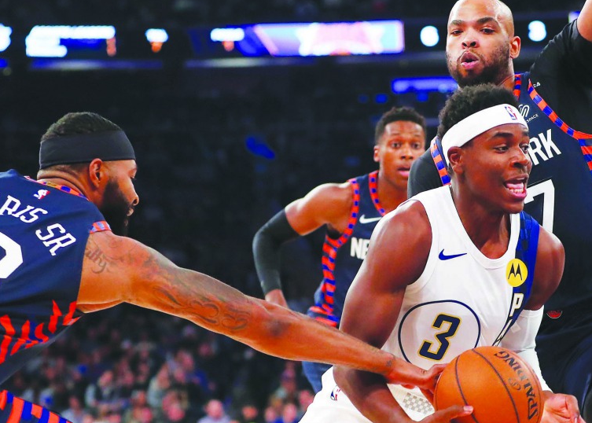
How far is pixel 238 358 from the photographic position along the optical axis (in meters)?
16.9

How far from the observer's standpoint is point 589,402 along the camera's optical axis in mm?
3686

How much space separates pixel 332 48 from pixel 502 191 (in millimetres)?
15113

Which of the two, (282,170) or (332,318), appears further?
(282,170)

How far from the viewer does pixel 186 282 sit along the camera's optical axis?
315 centimetres

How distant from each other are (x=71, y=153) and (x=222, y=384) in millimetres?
12955

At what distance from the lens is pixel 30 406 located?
308 cm

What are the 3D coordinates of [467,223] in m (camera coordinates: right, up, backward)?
(0.61, -0.04, -3.55)

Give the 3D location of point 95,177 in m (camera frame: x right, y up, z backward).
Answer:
(-0.74, 0.13, -3.65)

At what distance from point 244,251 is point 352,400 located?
16.5 m

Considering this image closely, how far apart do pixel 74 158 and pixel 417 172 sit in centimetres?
158

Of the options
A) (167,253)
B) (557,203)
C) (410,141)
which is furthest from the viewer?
(167,253)

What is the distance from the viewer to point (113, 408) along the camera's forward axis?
46.5 ft

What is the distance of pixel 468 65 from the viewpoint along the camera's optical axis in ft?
14.1

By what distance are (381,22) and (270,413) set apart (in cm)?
795

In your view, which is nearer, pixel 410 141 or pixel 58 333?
pixel 58 333

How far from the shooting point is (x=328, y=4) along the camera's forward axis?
19949 millimetres

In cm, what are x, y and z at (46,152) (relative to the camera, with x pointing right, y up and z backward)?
(-91, 22, -364)

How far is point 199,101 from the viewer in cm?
2047

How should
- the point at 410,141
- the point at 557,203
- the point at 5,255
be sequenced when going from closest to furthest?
the point at 5,255, the point at 557,203, the point at 410,141

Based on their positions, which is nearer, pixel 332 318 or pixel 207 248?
pixel 332 318

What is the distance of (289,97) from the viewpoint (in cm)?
2066

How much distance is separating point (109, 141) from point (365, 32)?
588 inches
